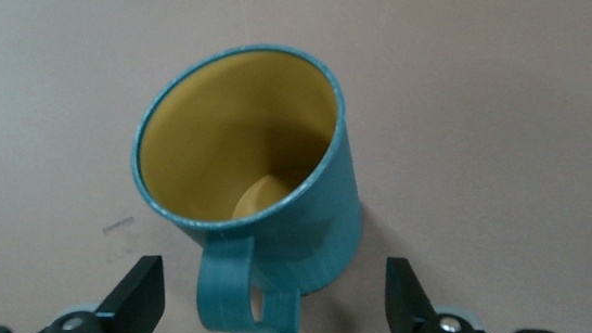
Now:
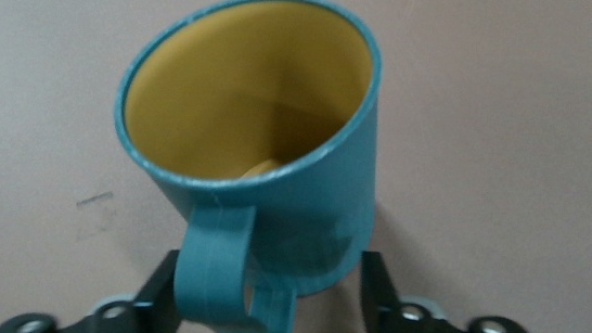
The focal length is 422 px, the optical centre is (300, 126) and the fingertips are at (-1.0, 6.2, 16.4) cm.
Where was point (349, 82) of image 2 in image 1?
[323, 111]
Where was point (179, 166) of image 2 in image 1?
[189, 197]
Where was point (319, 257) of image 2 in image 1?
[314, 262]
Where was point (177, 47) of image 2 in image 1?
[176, 101]
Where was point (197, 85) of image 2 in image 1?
[196, 126]
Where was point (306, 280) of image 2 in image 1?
[306, 281]
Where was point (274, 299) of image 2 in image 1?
[281, 299]
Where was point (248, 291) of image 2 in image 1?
[257, 298]
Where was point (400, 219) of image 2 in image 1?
[385, 218]
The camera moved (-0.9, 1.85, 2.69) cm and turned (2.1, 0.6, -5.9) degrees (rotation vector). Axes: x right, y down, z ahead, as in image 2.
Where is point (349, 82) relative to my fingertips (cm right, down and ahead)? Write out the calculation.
Match in image 1: (323, 111)
Lens distortion: small
Without the rotation = (323, 111) rotated by (-2.1, -0.6, 5.9) degrees = (319, 129)
Parallax in y = 129 - 82 = 47 px
Pixels from centre = 129 - 126 = 3 px
Depth = (focal length × move down - pixels from centre × move ahead) / parallax = (422 × 1.85 - 3 × 2.69) / 47 = (780.7 - 8.07) / 47 = 772.63 / 47 = 16.4 cm
Right of the camera = (x - centre x) × depth / focal length = (349 - 300) × 16.4 / 422 = 1.9 cm
Down from the camera = (y - centre y) × depth / focal length = (82 - 126) × 16.4 / 422 = -1.7 cm
From the fingertips = (right, down, depth) - fingertips = (1.9, -1.7, 16.4) - (-1.0, 6.2, 16.4) = (2.9, -7.9, 0.0) cm
If I closed now, would that point be between the fingertips? no
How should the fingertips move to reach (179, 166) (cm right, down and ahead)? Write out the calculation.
Match in image 1: (189, 197)
Lens distortion: small
Without the rotation = (189, 197) rotated by (-2.1, -0.6, 5.9) degrees = (176, 201)
Parallax in y = 201 - 166 = 35 px
Pixels from centre = 201 - 126 = 75 px
Depth = (focal length × move down - pixels from centre × move ahead) / parallax = (422 × 1.85 - 75 × 2.69) / 35 = (780.7 - 201.75) / 35 = 578.95 / 35 = 16.5 cm
Right of the camera = (x - centre x) × depth / focal length = (179 - 300) × 16.5 / 422 = -4.7 cm
Down from the camera = (y - centre y) × depth / focal length = (166 - 126) × 16.5 / 422 = 1.6 cm
From the fingertips = (right, down, depth) - fingertips = (-4.7, 1.6, 16.5) - (-1.0, 6.2, 16.4) = (-3.7, -4.6, 0.1) cm
If I closed now, would that point be between the fingertips? no
